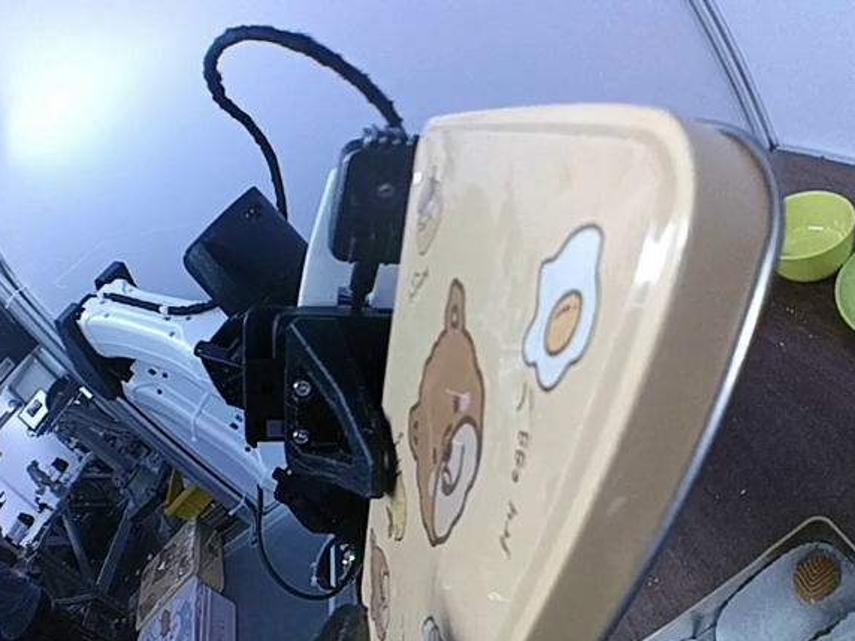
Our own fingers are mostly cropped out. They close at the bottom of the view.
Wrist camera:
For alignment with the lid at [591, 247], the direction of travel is right.
